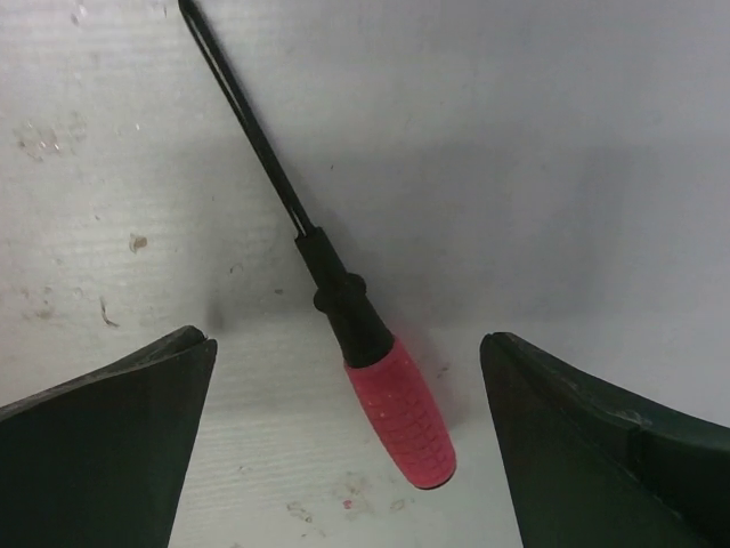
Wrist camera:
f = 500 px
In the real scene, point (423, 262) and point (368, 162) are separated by 1.4 inches, point to point.
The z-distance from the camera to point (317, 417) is 6.9 inches.
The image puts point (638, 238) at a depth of 6.0 inches.
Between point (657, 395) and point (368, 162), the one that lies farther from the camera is point (657, 395).
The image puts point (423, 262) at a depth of 5.9 inches.
